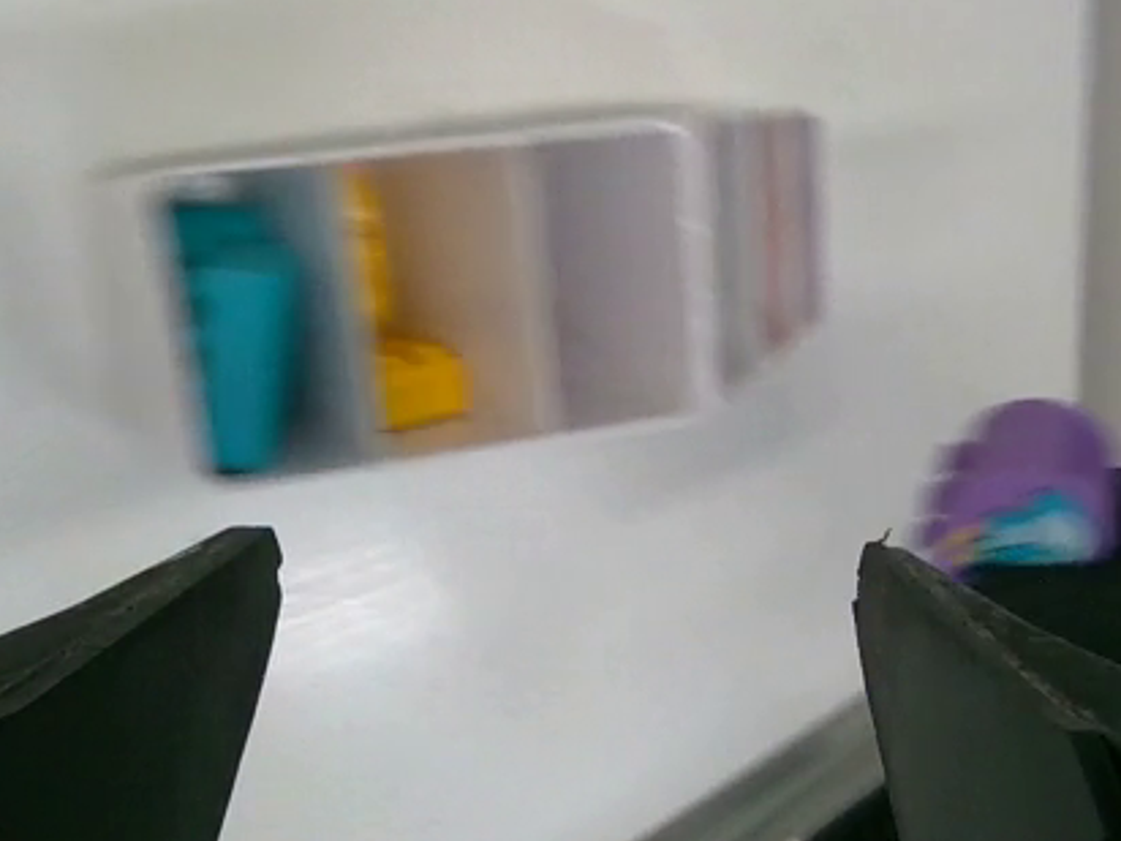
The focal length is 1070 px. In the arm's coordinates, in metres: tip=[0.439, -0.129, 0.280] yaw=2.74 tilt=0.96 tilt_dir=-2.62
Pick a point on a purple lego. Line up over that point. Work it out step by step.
Purple lego: pixel (1024, 496)
Where the gripper would land: (61, 385)
Offset right in the image: about 0.173 m
Offset up in the image: about -0.019 m
Image right, in the arm's axes = (cos(yaw), sin(yaw)) = (cos(2.74), sin(2.74)) = (-0.920, 0.391)
Image up, in the arm's axes = (-sin(yaw), cos(yaw)) = (-0.391, -0.920)
Move = offset right * image right + offset up * image up = 0.173 * (-0.920, 0.391) + (-0.019) * (-0.391, -0.920) = (-0.152, 0.085) m
Target = tip + move = (0.439, -0.129) + (-0.152, 0.085) = (0.287, -0.044) m
Distance to move = sqrt((-0.152)^2 + 0.085^2) = 0.174 m
Lined up to begin with (within 0.02 m)? 0.174 >= 0.02, so no
